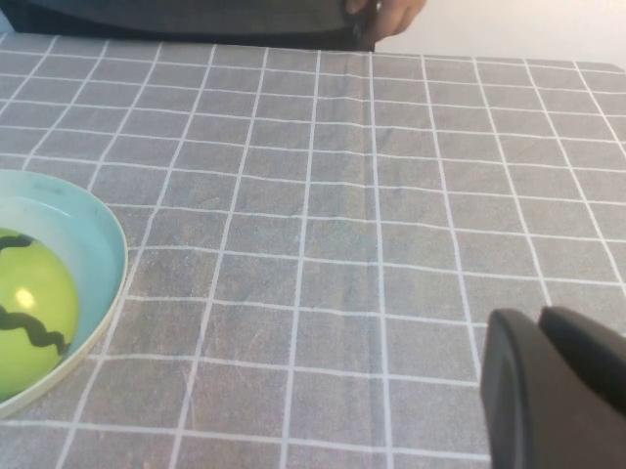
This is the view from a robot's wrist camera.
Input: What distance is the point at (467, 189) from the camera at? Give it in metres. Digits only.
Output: 0.462
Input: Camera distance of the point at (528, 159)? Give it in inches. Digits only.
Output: 19.9
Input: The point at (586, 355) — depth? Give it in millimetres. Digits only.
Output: 95
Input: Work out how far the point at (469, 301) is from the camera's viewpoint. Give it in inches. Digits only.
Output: 14.6
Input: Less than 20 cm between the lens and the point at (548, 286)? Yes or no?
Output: no
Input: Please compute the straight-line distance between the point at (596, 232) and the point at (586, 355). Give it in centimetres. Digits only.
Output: 38.1
